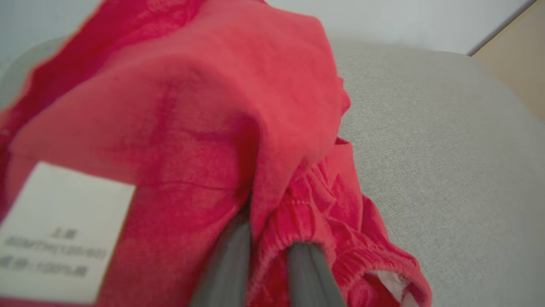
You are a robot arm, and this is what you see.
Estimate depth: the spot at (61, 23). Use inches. 11.0 inches.
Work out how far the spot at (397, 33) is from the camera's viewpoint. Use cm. 45.8 centimeters.
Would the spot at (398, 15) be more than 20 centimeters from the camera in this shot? Yes.
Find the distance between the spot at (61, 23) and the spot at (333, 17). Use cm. 45.6 centimeters.
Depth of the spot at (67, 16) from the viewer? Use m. 0.277 meters.
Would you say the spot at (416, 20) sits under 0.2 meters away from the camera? No.
